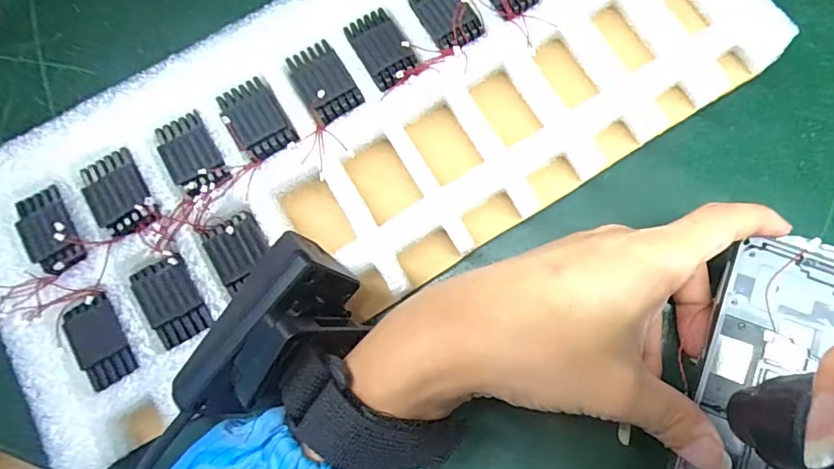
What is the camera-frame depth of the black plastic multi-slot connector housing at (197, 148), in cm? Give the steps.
Opposite edges: (174, 120), (206, 185)
Physical size across the view ≈ 3.3 cm
Size in the image = √((206 − 174)² + (185 − 120)²) = 72 px
Focal length ≈ 470 px
Depth = focal length × physical size / size in the image = 470 × 3.3 / 72 = 21.5 cm
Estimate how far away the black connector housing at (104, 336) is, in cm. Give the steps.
Opposite edges: (81, 304), (116, 382)
Physical size across the view ≈ 3.7 cm
Size in the image = √((116 − 81)² + (382 − 304)²) = 85 px
Depth = focal length × physical size / size in the image = 470 × 3.7 / 85 = 20.5 cm
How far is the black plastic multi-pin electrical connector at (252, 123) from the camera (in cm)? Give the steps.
Opposite edges: (233, 87), (273, 154)
Physical size across the view ≈ 3.7 cm
Size in the image = √((273 − 233)² + (154 − 87)²) = 78 px
Depth = focal length × physical size / size in the image = 470 × 3.7 / 78 = 22.3 cm
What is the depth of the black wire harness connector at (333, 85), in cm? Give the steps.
Opposite edges: (302, 50), (343, 115)
Physical size across the view ≈ 3.7 cm
Size in the image = √((343 − 302)² + (115 − 50)²) = 77 px
Depth = focal length × physical size / size in the image = 470 × 3.7 / 77 = 22.6 cm
